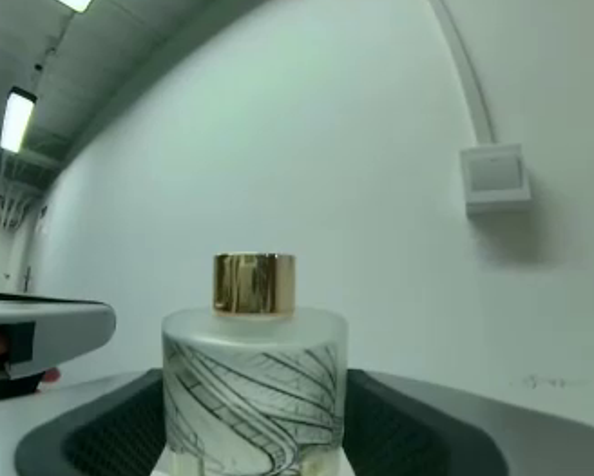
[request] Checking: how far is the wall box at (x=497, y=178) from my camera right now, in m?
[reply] 0.321 m
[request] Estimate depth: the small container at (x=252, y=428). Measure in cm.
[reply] 6.5 cm
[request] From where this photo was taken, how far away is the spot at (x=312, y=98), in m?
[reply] 0.572 m
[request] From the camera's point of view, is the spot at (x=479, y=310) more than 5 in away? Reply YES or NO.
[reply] YES
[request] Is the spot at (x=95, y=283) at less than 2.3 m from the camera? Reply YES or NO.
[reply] YES
